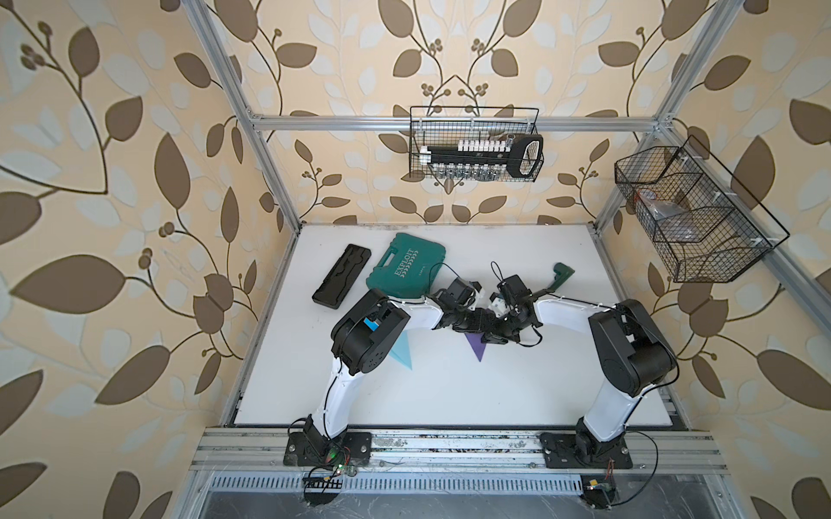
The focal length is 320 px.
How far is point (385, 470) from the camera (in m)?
0.72
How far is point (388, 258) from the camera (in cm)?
110.8
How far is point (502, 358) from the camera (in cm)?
88.5
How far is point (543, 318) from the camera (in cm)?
68.0
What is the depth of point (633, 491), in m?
0.69
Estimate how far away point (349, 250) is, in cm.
112.9
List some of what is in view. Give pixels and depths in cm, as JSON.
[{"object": "black foam tool tray", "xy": [336, 286], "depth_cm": 103.5}, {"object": "aluminium base rail front", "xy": [684, 450], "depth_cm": 75.5}, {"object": "green plastic tool case", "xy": [407, 266], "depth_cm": 104.3}]
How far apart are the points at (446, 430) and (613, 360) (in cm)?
45.4
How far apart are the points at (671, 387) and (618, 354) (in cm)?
59.2
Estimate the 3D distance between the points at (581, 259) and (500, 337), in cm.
50.6
